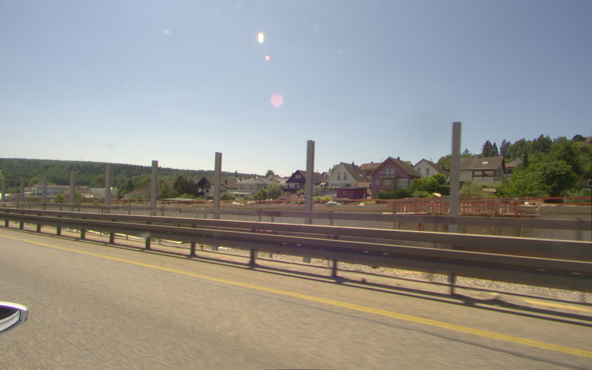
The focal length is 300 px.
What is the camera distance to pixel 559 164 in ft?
195

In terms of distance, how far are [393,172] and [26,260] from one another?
76987 millimetres

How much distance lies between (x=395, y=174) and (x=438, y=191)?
37.5ft

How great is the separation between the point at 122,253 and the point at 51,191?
23.0 m

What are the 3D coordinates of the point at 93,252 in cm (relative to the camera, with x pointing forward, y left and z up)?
(794, 532, -156)

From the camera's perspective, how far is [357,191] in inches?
2846

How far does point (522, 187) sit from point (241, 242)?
6376cm

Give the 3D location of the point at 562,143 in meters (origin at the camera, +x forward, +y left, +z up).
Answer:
(71.82, -63.17, 10.71)

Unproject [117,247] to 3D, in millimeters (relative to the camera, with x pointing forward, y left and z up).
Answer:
(8805, 5209, -1587)

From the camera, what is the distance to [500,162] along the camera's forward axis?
77083 millimetres

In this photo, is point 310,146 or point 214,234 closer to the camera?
point 214,234

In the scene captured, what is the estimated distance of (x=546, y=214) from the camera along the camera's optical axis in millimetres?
24332

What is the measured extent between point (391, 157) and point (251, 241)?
251ft

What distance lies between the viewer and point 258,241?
20.7 feet

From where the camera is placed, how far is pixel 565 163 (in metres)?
59.5

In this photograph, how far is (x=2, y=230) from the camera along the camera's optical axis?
42.3 feet

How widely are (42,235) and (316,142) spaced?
10.8 metres

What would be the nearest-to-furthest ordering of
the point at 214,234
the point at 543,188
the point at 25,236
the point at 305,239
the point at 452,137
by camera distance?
the point at 305,239 → the point at 214,234 → the point at 452,137 → the point at 25,236 → the point at 543,188

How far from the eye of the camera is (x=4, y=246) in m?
8.88

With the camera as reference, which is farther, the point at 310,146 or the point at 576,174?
the point at 576,174

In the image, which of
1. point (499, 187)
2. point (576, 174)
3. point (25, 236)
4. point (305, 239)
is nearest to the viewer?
point (305, 239)

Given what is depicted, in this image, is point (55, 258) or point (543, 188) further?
point (543, 188)

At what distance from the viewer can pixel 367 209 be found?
3256 cm
